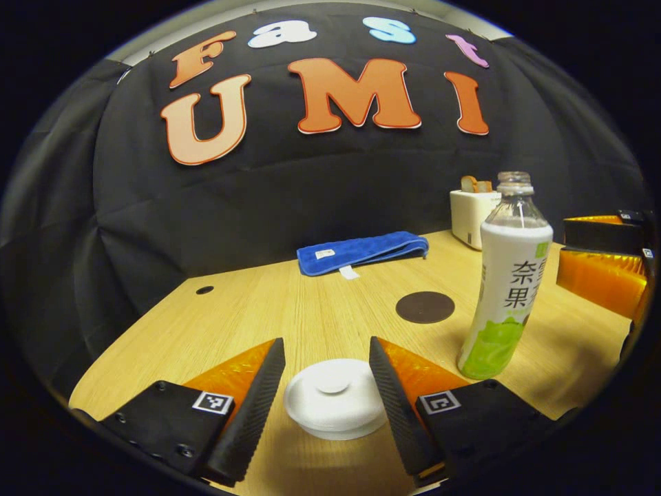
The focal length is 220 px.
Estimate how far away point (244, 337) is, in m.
0.330
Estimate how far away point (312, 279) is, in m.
0.553
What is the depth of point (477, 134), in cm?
49.3
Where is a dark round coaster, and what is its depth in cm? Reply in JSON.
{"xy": [423, 307], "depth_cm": 32.6}
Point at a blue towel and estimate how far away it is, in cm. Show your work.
Position in the image: (365, 250)
Endpoints: (299, 263), (427, 240)
Size in pixels = sqrt((427 - 299)^2 + (263 - 240)^2) = 130 px
Physical size: about 35.8 cm
Depth = focal length * physical size / size in pixels = 220 * 35.8 / 130 = 60.6 cm
